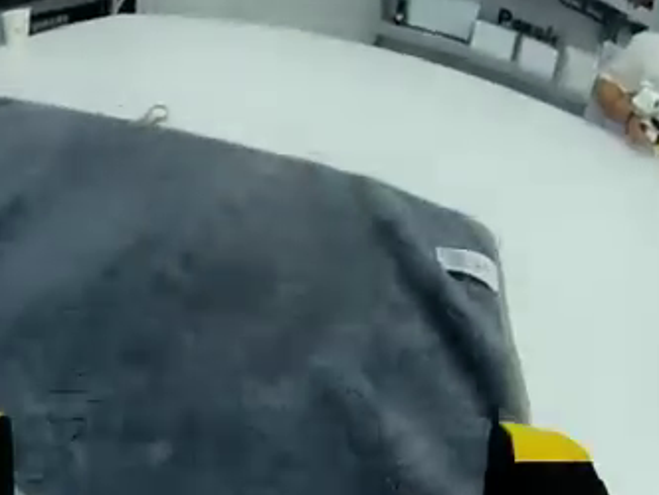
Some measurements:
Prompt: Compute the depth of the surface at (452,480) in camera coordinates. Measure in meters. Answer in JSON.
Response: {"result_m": 0.161}

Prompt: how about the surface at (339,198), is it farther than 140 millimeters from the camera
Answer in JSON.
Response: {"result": true}

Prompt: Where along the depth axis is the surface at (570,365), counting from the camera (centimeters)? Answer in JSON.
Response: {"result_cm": 24.1}

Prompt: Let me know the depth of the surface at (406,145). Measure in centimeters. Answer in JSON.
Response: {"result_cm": 46.6}

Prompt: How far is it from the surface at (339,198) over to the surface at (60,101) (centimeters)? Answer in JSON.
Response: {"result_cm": 37.6}

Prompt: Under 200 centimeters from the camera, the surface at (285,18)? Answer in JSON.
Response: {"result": false}

